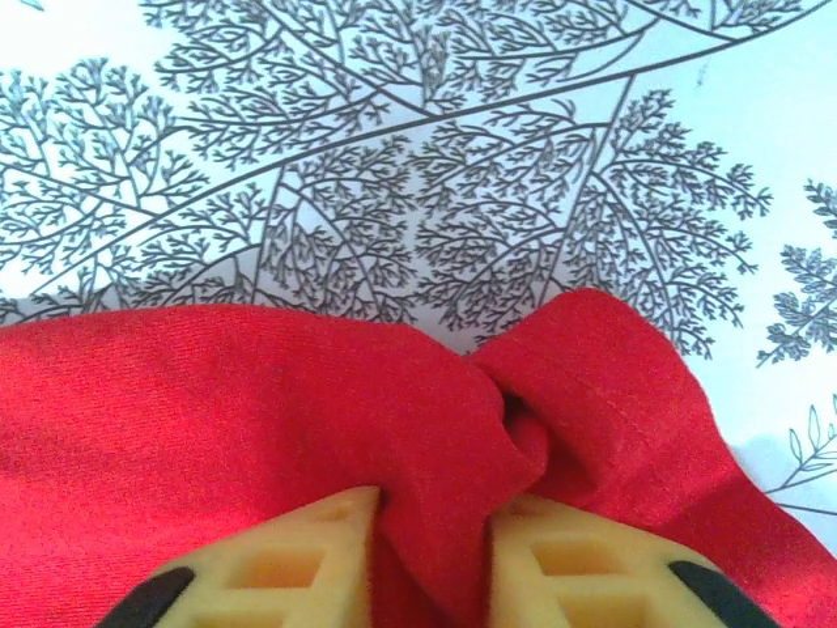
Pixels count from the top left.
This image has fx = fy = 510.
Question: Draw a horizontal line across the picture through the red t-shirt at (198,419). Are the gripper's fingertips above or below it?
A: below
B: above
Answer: A

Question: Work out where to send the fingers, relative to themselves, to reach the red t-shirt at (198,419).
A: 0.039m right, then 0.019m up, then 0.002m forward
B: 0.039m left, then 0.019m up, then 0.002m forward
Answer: B

